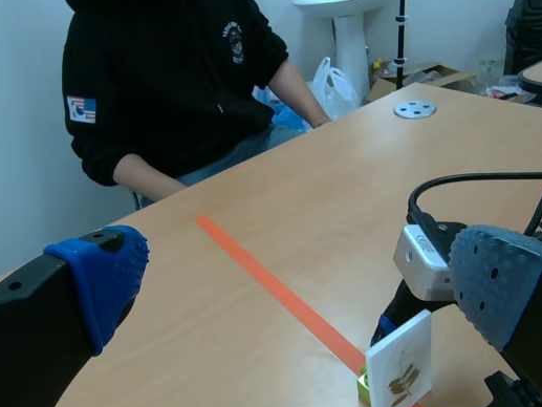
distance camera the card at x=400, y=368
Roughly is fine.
29 cm
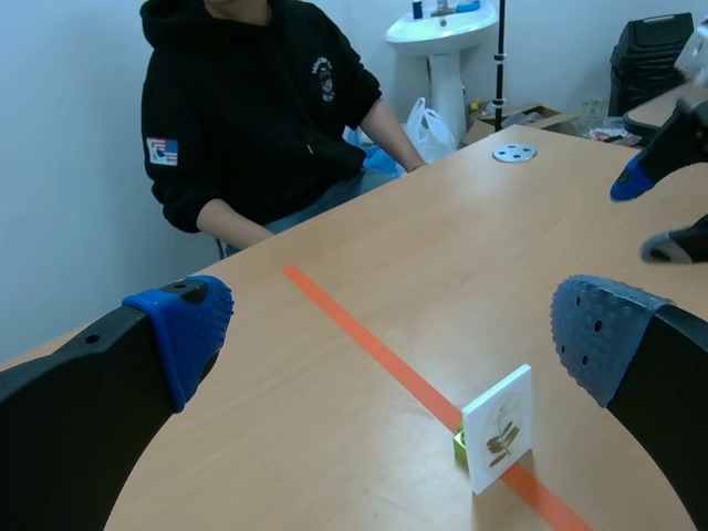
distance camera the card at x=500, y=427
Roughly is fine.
30 cm
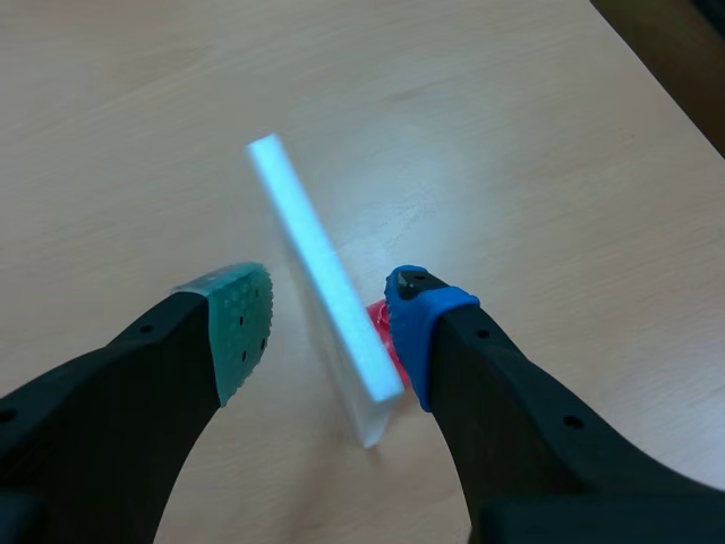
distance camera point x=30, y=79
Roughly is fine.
26 cm
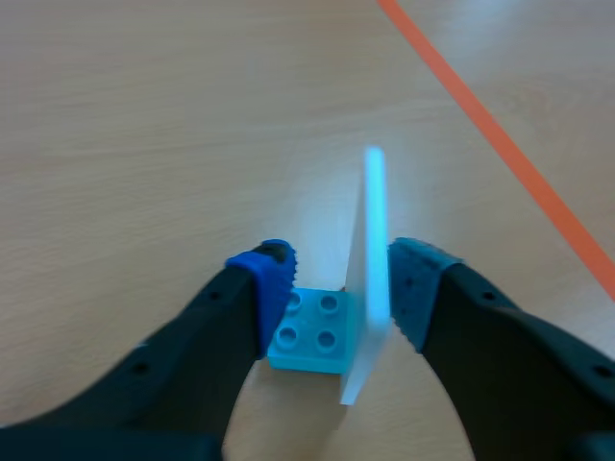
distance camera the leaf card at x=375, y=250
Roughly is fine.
11 cm
